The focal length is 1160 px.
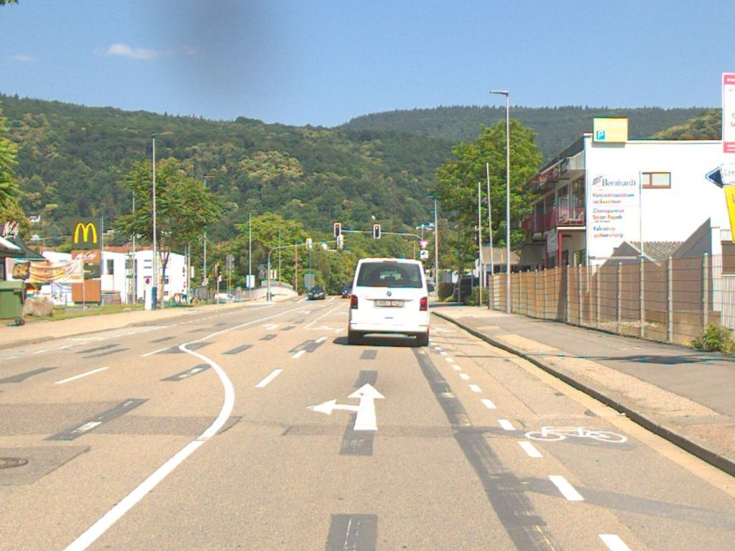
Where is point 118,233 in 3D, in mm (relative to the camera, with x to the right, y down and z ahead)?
(-14994, -2440, 70769)

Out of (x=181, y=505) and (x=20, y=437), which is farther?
(x=20, y=437)

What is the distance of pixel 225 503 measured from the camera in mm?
8278

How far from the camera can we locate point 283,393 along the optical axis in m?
16.6

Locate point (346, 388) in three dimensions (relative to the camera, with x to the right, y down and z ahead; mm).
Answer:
(-305, 1604, 17352)

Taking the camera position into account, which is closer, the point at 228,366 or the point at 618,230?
the point at 228,366

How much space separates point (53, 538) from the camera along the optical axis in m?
7.25

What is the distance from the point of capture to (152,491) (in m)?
8.72

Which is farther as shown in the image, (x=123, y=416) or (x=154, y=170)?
(x=154, y=170)

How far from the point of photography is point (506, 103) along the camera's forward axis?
4991 centimetres

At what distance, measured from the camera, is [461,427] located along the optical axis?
13.0 metres

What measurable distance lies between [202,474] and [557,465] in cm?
308

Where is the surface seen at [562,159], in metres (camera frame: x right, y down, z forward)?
(12.07, -6.85, 71.40)

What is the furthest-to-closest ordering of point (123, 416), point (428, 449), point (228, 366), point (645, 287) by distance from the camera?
point (645, 287), point (228, 366), point (123, 416), point (428, 449)

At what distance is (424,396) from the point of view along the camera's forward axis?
16296 mm

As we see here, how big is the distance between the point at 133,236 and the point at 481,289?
2161 cm

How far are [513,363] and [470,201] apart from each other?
5216 cm

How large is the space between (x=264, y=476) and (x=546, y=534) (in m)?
2.86

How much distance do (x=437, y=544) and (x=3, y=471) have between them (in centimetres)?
444

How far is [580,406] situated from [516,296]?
112ft

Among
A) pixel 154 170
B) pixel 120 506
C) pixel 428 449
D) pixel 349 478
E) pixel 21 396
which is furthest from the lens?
pixel 154 170

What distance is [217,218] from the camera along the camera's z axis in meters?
73.4

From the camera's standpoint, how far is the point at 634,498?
8.51 meters
